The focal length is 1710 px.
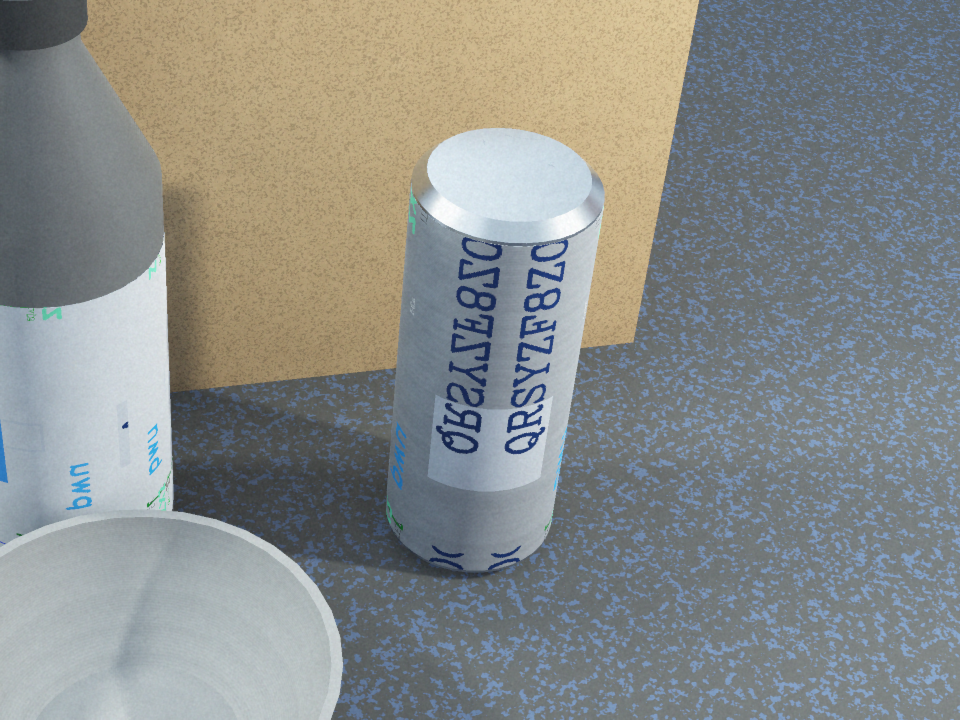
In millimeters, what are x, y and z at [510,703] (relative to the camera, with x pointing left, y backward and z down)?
(-9, -493, 99)

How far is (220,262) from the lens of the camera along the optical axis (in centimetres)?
55.2

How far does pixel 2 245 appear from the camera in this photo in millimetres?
418

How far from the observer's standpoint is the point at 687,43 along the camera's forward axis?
0.546 m

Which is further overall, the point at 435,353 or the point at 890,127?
the point at 890,127

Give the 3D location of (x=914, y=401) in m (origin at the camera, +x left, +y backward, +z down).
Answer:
(-0.156, -0.614, 0.015)

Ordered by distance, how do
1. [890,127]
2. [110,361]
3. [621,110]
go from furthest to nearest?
[890,127]
[621,110]
[110,361]

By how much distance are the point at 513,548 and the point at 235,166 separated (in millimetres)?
146

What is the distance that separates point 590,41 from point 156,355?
0.171 meters

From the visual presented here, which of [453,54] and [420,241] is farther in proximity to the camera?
[453,54]

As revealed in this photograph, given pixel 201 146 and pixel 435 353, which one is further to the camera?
pixel 201 146

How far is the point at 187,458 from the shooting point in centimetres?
55.8

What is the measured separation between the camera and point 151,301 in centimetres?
45.6

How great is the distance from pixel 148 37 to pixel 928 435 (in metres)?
0.301

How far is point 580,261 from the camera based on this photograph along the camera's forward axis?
46.1cm

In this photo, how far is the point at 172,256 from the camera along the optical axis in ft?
1.791

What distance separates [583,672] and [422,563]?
2.48 inches

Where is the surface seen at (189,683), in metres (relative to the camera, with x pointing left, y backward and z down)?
(0.082, -0.483, 0.092)

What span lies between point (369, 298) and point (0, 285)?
0.568ft

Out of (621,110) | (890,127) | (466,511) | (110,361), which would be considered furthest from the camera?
(890,127)

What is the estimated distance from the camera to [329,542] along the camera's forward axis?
535 millimetres

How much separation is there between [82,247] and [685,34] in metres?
0.217

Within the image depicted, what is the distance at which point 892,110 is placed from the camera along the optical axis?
77.0cm
